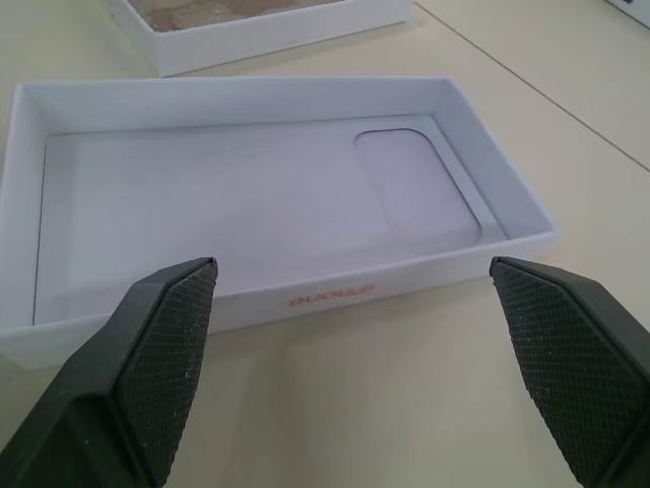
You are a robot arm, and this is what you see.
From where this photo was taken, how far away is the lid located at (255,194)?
16.8cm
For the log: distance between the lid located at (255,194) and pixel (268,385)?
8.0cm
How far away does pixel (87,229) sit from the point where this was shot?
14.3cm
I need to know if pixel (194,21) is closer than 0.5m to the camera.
yep
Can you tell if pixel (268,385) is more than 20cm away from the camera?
nope
